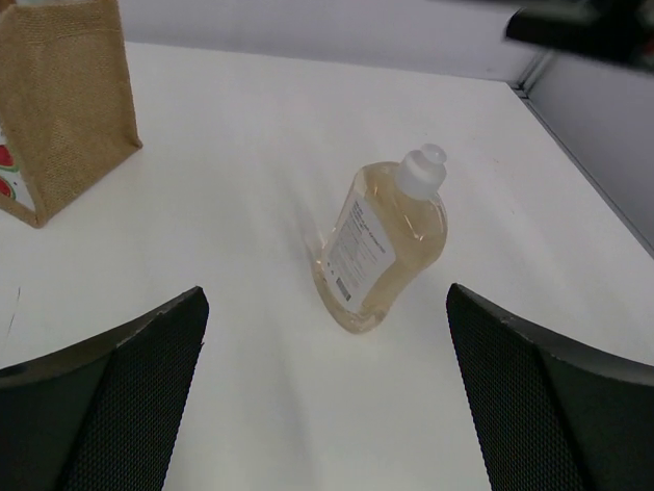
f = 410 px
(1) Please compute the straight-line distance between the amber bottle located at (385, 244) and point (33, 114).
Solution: about 0.289 m
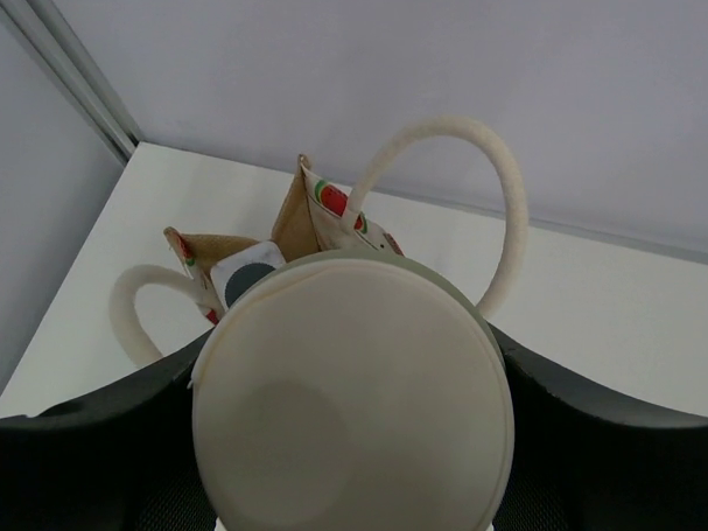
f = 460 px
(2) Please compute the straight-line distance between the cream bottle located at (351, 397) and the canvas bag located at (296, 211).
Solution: about 0.261 m
